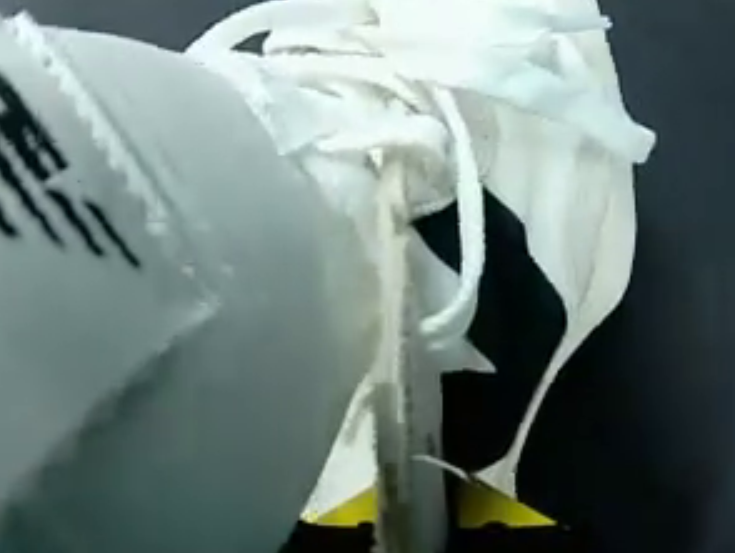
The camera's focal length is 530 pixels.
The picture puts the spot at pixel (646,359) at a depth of 19.8 cm.
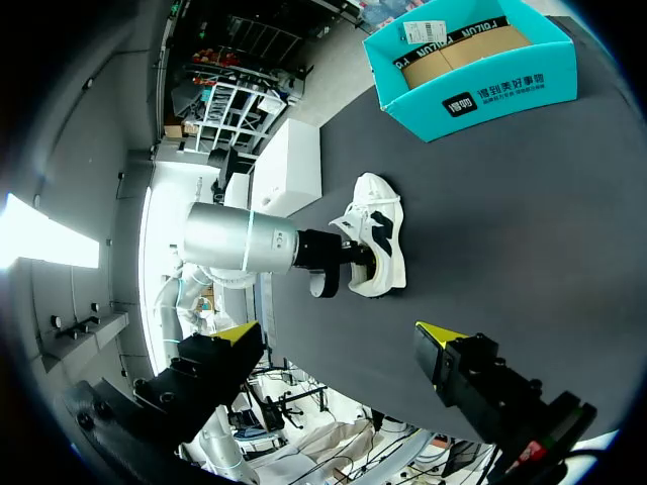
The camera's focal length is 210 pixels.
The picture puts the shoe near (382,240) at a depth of 43.2 cm.
